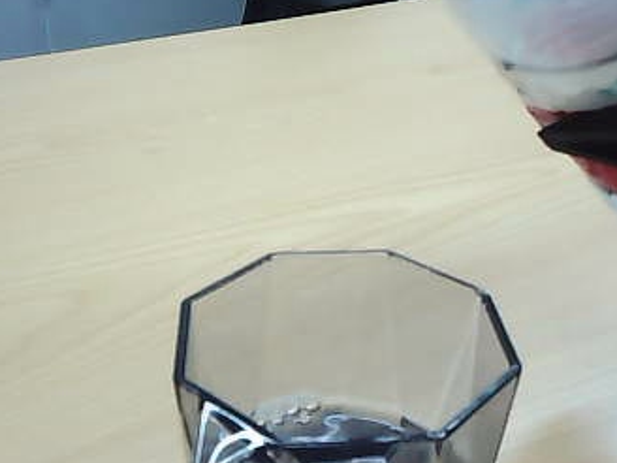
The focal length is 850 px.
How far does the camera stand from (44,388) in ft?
1.11

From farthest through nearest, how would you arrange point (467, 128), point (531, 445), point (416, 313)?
point (467, 128) > point (531, 445) > point (416, 313)

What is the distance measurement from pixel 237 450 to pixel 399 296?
3.02 inches

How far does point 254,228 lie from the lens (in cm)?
45.8

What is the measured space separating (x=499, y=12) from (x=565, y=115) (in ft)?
0.16

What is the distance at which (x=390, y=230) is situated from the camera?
460 millimetres

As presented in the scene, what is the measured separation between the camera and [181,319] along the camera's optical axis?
202 mm

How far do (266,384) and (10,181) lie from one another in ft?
1.06

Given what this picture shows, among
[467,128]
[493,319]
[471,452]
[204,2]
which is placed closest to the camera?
[471,452]

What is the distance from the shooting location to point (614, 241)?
0.45 meters

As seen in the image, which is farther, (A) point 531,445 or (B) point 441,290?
(A) point 531,445

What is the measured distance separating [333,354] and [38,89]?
47.6 cm

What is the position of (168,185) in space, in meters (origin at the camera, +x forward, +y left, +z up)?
(0.504, 0.082, 0.027)

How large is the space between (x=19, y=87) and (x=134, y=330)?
0.34m

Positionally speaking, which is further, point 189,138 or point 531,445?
point 189,138

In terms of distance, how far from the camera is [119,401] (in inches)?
13.08

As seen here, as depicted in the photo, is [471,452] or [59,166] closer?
[471,452]

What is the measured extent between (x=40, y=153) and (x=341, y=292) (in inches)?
14.29

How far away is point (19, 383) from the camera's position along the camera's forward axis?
1.122 ft

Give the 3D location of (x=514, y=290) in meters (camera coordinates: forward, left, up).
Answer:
(0.407, -0.098, -0.028)

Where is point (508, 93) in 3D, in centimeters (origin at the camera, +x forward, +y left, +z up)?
(64.6, -14.9, 10.2)

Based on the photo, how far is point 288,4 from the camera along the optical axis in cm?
146.0

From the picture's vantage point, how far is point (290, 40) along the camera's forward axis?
0.76 meters
